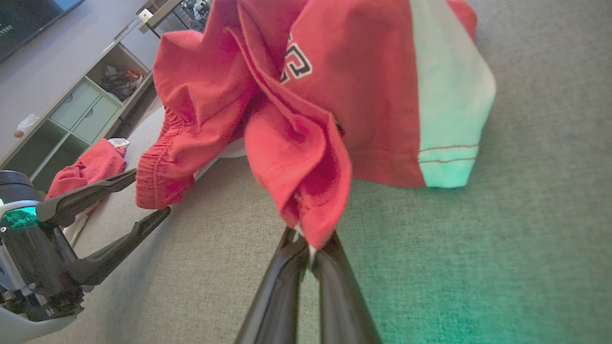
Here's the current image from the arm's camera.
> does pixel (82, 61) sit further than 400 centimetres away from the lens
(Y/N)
N.
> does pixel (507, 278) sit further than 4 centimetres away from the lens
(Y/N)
Y.
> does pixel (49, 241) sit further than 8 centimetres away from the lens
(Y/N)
Y.
